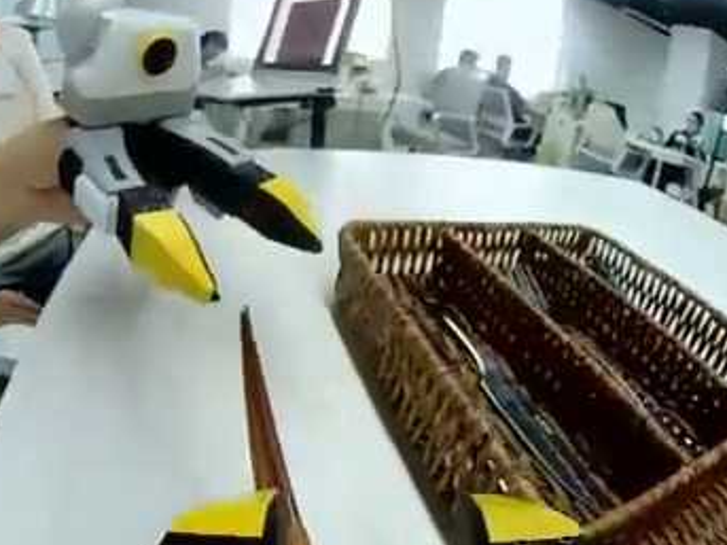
**Question:** Less than 10 in between the lens and point (363, 518)? Yes or no?
**Answer:** yes

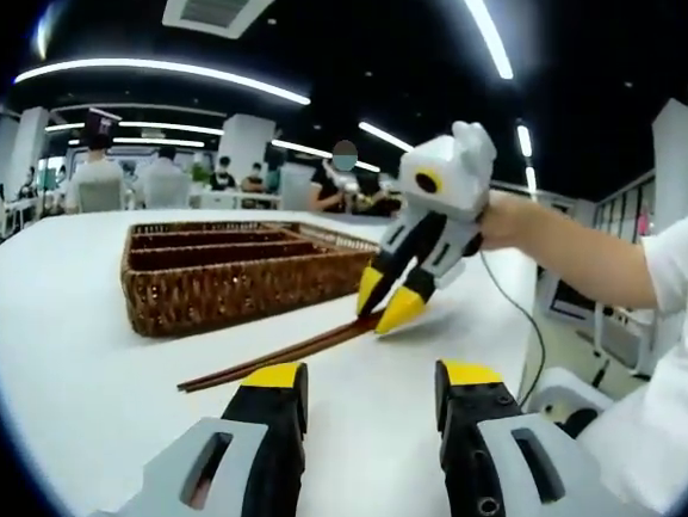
**Question:** Less than 44 in between the lens and point (497, 115)? Yes or no?
**Answer:** no

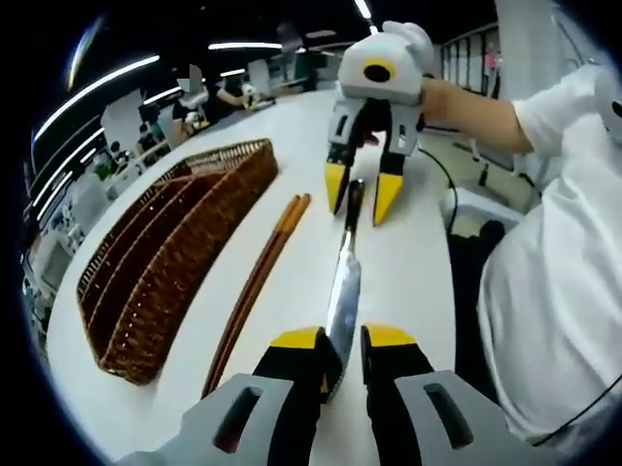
**Question:** Less than 70 in between the lens and point (487, 157)? Yes or no?
**Answer:** yes

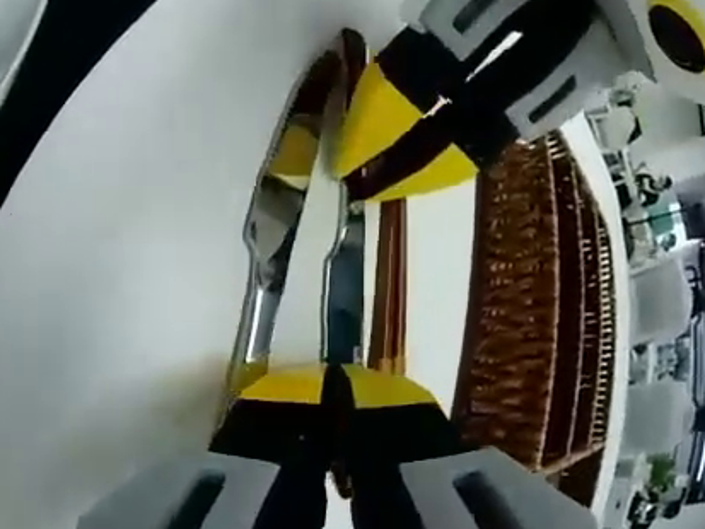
**Question:** Less than 2.8 in between the lens and point (267, 319)? Yes or no?
**Answer:** no

